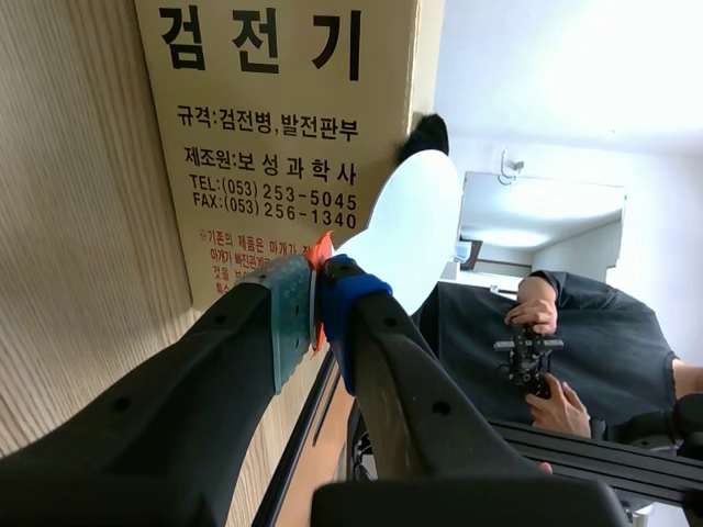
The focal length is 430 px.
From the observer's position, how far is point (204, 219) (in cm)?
19.0

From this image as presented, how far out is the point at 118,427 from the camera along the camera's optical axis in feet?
0.19

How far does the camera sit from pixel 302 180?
0.17 m

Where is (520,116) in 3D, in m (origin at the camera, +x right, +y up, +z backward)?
(0.828, 0.737, -2.185)

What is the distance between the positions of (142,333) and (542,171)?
2568 millimetres

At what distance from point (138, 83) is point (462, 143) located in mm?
2566

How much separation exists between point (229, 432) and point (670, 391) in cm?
119.1

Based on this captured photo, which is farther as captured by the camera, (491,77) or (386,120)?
(491,77)

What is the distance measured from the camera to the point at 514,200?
2.73 m

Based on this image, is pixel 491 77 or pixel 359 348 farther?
pixel 491 77

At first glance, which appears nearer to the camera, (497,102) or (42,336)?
(42,336)

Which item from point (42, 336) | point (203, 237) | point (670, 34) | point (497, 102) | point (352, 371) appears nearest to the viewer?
point (352, 371)

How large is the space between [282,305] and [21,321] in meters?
0.10

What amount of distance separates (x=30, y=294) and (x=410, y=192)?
0.431 feet

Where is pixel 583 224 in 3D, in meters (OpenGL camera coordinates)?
(1.434, 0.232, -2.714)

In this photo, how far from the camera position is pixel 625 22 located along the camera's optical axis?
55.07 inches

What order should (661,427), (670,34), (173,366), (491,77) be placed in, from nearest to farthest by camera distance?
(173,366), (661,427), (670,34), (491,77)

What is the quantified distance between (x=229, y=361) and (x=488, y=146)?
265.0cm

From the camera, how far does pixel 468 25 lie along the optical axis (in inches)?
61.41

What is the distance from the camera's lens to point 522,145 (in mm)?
2460

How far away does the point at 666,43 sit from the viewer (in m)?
1.46

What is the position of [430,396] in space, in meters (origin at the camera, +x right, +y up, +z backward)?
(0.011, -0.021, -0.066)

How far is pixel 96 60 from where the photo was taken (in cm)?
14.5
